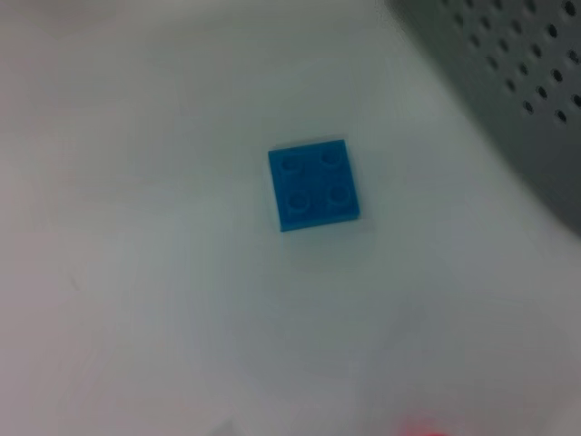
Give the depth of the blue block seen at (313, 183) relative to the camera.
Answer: Roughly 22 centimeters.
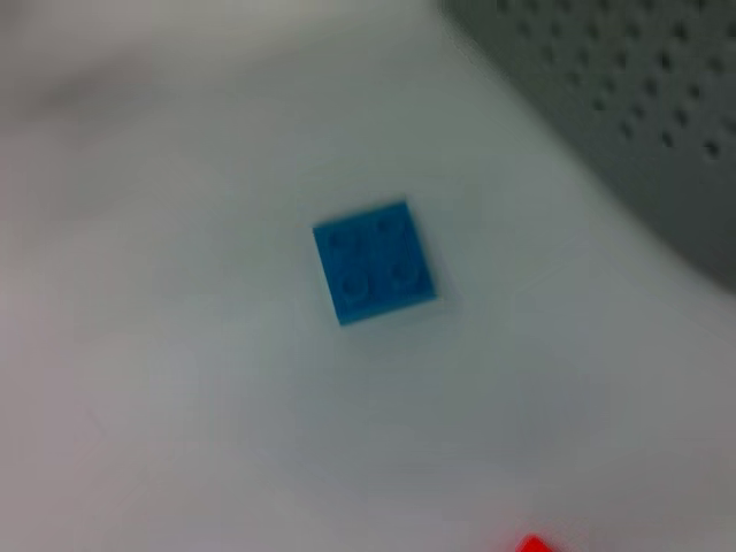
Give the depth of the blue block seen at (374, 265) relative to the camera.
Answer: Roughly 22 centimeters.
